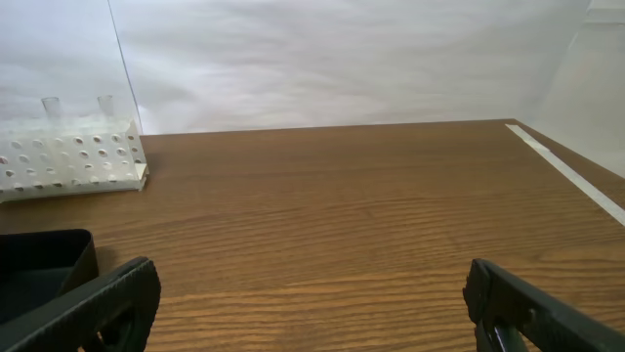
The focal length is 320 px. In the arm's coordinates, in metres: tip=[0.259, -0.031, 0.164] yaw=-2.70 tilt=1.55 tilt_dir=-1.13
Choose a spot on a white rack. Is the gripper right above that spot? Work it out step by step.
White rack: pixel (67, 159)
Going straight down, the gripper lands: below the picture
Offset right in the picture ≈ -0.317 m
Offset up in the picture ≈ 0.287 m
Picture right, in the arm's axes = (cos(yaw), sin(yaw)) = (cos(-2.70), sin(-2.70)) = (-0.904, -0.427)
Picture up, in the arm's axes = (-sin(yaw), cos(yaw)) = (0.427, -0.904)
Move = offset right × picture right + offset up × picture up = -0.317 × (-0.904, -0.427) + 0.287 × (0.427, -0.904) = (0.409, -0.124) m
New position = tip + move = (0.259, -0.031) + (0.409, -0.124) = (0.668, -0.155) m
Length of the move = √(0.409² + (-0.124)²) = 0.427 m
Lined up (within 0.02 m)? 0.427 ≥ 0.02, so no
